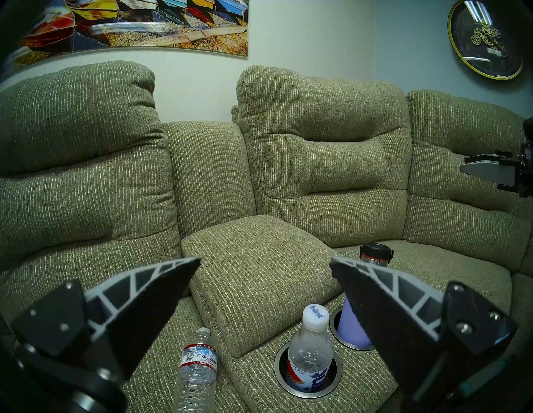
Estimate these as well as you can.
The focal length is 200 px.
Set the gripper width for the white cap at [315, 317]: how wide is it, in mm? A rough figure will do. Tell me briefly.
Around 34 mm across.
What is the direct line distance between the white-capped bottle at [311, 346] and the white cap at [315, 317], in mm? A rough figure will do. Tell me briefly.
47 mm or so.
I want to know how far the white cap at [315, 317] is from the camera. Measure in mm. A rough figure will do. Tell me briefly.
Around 252 mm.
